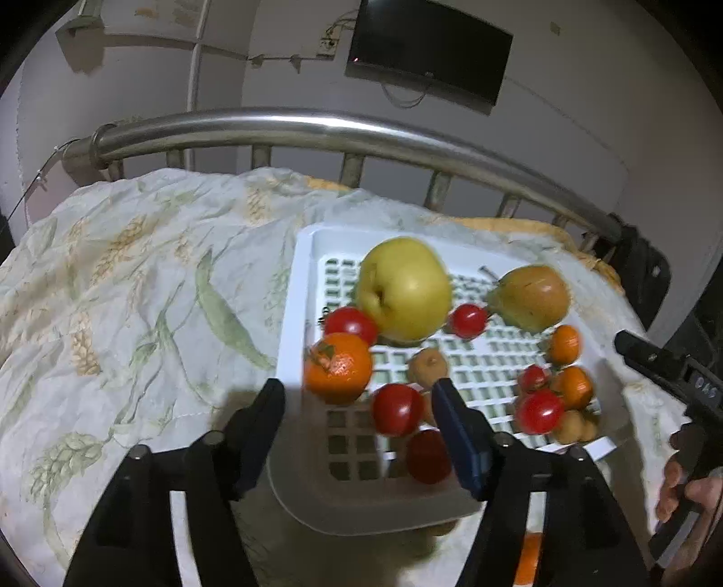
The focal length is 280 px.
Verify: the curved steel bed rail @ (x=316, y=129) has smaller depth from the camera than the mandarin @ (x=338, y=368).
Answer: No.
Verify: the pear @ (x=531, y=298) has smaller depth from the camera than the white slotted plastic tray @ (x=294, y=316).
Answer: No.
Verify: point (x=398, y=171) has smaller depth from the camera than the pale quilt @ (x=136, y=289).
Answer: No.
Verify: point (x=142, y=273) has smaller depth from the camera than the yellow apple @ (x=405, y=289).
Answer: No.
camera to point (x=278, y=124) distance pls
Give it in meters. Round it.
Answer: 0.30 m.
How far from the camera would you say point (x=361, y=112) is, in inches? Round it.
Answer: 43 in.
